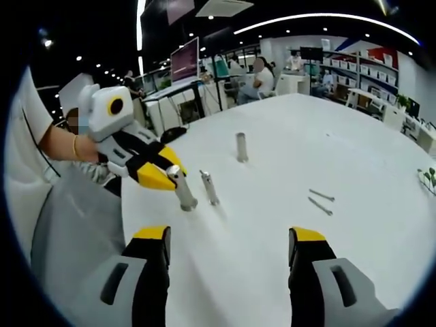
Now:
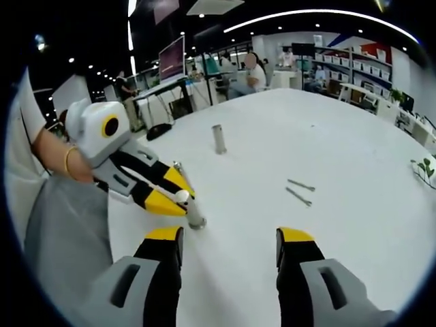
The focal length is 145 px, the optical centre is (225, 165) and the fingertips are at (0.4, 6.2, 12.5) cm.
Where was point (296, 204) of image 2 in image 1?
[318, 213]
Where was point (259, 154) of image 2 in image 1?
[280, 163]
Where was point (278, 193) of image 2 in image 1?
[300, 203]
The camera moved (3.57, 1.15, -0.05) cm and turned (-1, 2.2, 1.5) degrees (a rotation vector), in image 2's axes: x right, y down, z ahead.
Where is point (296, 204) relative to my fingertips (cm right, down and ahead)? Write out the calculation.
Same point in image 1: (318, 213)
Lens distortion: too large to triangulate
Depth by eye ≈ 19.5 cm
Right of the camera ≈ 10.8 cm
Down from the camera ≈ 5.9 cm
Offset = (right, down, depth) − fingertips = (10.8, 5.9, 19.5) − (0.4, 6.2, 12.5) = (10.4, -0.3, 7.0) cm
Between the fingers? no
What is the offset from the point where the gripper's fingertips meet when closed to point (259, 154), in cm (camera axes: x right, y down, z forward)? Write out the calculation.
Same point in image 1: (280, 163)
Lens distortion: too large to triangulate
Depth by eye ≈ 30.7 cm
Right of the camera ≈ 7.3 cm
Down from the camera ≈ -2.5 cm
Offset = (right, down, depth) − fingertips = (7.3, -2.5, 30.7) − (0.4, 6.2, 12.5) = (6.9, -8.7, 18.2) cm
Between the fingers? no
